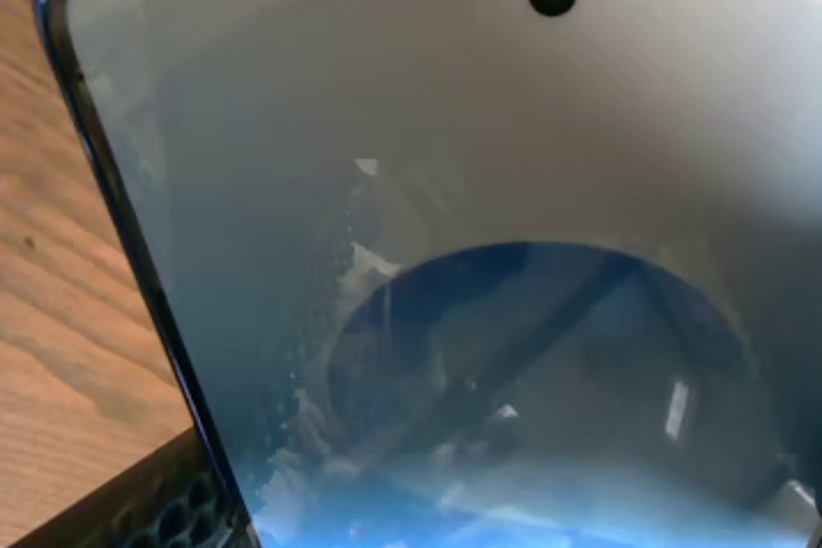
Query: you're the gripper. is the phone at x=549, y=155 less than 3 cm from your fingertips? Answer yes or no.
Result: No
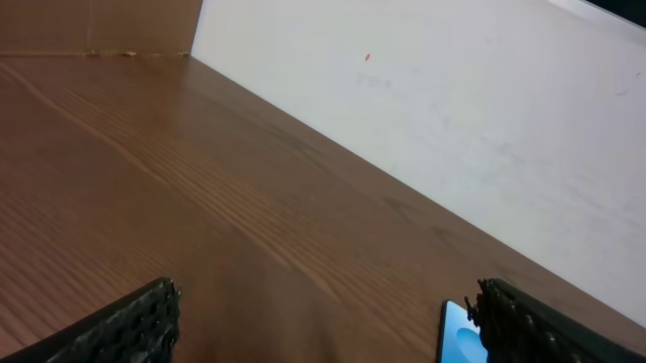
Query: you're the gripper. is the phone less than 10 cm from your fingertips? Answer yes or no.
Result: No
